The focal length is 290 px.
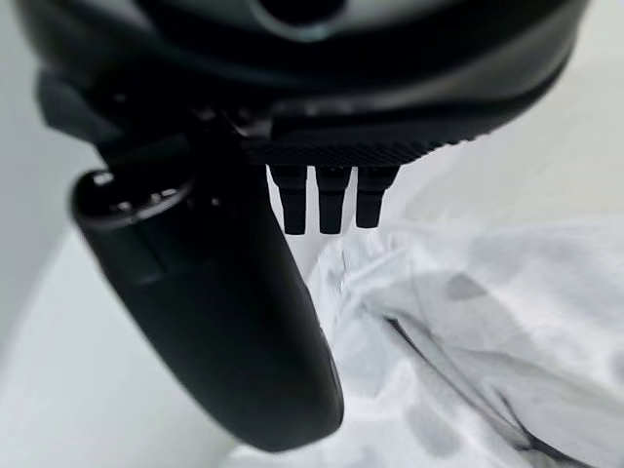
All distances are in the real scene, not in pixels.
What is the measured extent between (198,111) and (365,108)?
31 mm

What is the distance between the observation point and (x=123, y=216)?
5.0 cm

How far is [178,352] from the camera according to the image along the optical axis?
6.7 centimetres

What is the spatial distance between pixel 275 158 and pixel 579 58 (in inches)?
13.79

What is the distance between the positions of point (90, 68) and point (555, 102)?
352mm

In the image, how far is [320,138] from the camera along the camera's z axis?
6.2 centimetres

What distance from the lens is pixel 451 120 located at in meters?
0.061

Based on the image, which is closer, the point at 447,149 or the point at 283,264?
the point at 283,264

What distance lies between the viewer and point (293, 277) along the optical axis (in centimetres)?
7.5

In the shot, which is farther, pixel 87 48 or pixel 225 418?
pixel 225 418

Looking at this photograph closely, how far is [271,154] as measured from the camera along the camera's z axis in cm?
6.8

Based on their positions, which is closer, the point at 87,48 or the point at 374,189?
the point at 87,48

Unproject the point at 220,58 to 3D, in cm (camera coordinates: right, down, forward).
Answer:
(-1.5, -3.0, 4.7)

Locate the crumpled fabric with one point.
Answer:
(468, 350)

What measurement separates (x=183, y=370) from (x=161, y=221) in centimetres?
3.9

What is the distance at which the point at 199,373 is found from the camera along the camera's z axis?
7.0 centimetres

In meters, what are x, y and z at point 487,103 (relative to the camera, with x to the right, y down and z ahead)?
(0.035, -0.028, 0.059)

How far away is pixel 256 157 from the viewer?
7.0 centimetres
